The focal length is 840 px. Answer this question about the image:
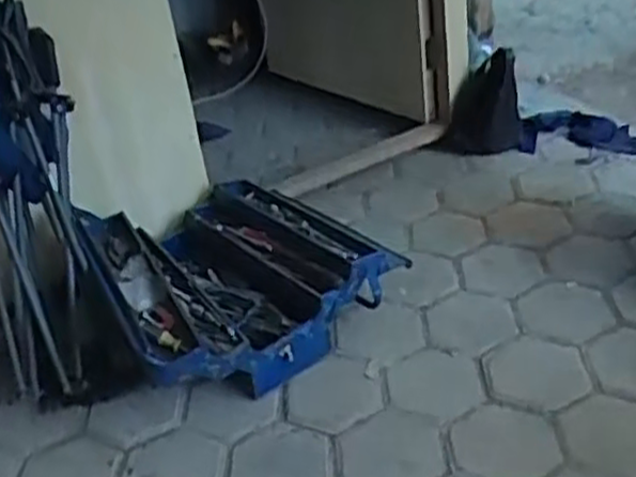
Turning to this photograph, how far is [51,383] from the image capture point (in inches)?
66.25

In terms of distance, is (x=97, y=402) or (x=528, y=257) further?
(x=528, y=257)

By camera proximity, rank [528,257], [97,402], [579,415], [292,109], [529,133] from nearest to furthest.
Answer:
[579,415] < [97,402] < [528,257] < [529,133] < [292,109]

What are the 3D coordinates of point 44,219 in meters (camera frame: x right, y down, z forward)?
(-0.550, -0.038, 1.699)

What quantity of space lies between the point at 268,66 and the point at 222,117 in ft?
1.765

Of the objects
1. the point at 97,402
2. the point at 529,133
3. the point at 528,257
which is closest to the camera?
the point at 97,402

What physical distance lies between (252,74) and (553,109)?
3.577 feet

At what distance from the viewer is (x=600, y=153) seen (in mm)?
2019

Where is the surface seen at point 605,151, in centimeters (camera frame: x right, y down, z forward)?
(69.3, -21.0, 203.4)

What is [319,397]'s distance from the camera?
1.658 meters

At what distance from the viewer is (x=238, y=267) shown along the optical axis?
190.5cm

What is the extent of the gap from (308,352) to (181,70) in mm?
682

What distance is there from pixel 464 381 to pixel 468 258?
0.368m

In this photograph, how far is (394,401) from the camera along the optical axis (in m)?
1.628

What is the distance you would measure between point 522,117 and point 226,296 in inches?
37.60

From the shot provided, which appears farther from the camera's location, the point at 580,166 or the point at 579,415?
the point at 580,166

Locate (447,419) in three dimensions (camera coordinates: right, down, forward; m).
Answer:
(0.239, 0.335, 1.560)

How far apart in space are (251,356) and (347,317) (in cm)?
25.3

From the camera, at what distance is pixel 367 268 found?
1.689 m

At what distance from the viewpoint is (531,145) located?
2224 millimetres

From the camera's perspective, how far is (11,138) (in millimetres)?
1580

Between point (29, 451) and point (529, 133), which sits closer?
point (29, 451)

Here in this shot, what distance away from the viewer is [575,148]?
204.0cm
